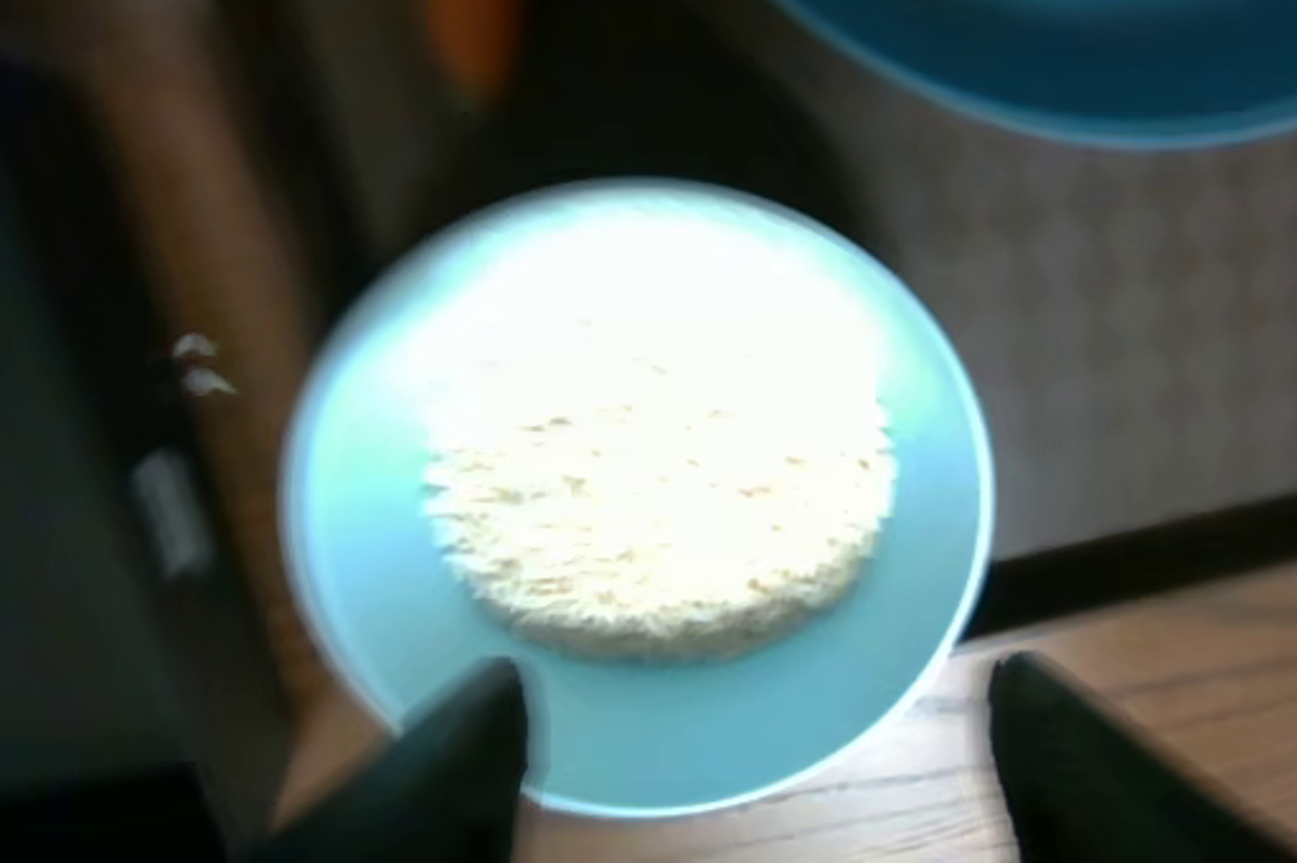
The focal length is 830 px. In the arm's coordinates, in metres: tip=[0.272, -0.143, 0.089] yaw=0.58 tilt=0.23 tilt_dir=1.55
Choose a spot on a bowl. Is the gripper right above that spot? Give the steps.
Bowl: pixel (666, 737)
Going straight down, the gripper lands at: (705, 465)
Error right in the picture ≈ -0.009 m
Error up in the picture ≈ -0.054 m
Picture right, in the arm's axes = (cos(yaw), sin(yaw)) = (cos(0.58), sin(0.58)) = (0.836, 0.548)
Picture up, in the arm's axes = (-sin(yaw), cos(yaw)) = (-0.548, 0.836)
Move = error right · picture right + error up · picture up = -0.009 · (0.836, 0.548) + (-0.054) · (-0.548, 0.836) = (0.022, -0.050) m
New position = tip + move = (0.272, -0.143) + (0.022, -0.050) = (0.294, -0.193) m
Length of the move = √(0.022² + (-0.050)²) = 0.055 m
Lined up (within 0.02 m)? 0.055 ≥ 0.02, so no
